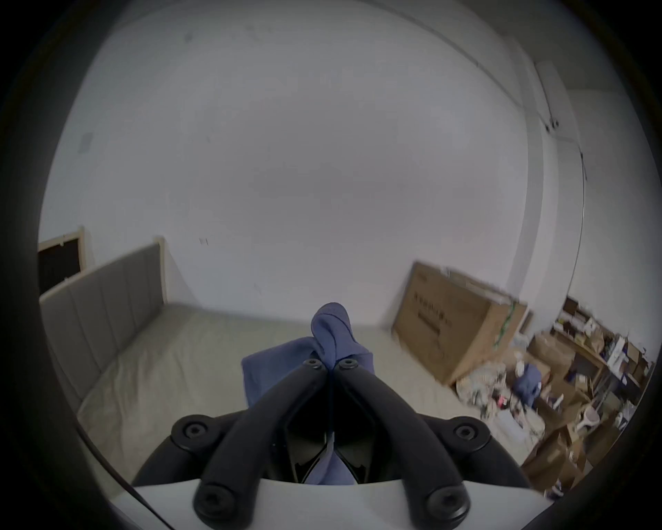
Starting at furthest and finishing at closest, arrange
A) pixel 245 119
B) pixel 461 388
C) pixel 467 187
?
pixel 467 187 → pixel 245 119 → pixel 461 388

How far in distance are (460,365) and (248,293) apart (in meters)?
1.161

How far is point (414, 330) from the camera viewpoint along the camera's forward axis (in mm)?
1083

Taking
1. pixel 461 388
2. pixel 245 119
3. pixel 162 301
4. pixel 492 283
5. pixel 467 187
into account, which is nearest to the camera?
pixel 461 388

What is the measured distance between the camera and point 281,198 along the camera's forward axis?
91.8 centimetres

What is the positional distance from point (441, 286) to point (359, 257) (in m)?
0.493

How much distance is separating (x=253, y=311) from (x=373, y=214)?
0.874 metres

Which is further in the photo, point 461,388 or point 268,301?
point 268,301

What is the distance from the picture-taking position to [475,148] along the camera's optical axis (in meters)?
1.032

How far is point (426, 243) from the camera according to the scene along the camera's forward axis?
1168mm

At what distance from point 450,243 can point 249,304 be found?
137.5 centimetres

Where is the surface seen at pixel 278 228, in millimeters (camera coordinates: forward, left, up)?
(961, 270, 187)

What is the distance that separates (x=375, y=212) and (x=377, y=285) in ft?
1.445

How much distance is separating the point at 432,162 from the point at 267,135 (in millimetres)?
971

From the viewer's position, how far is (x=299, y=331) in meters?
1.007

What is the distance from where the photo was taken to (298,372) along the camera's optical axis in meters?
0.081

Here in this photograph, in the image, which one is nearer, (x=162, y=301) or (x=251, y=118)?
(x=251, y=118)

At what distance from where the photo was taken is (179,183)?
76.4 cm

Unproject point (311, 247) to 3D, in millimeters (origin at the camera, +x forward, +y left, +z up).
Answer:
(1027, 104, 94)

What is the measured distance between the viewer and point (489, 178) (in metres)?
1.128

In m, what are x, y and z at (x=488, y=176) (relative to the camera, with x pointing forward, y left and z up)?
(1.122, -1.252, 0.712)

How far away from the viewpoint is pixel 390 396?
6.3 centimetres

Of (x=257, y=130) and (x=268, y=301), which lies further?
(x=268, y=301)
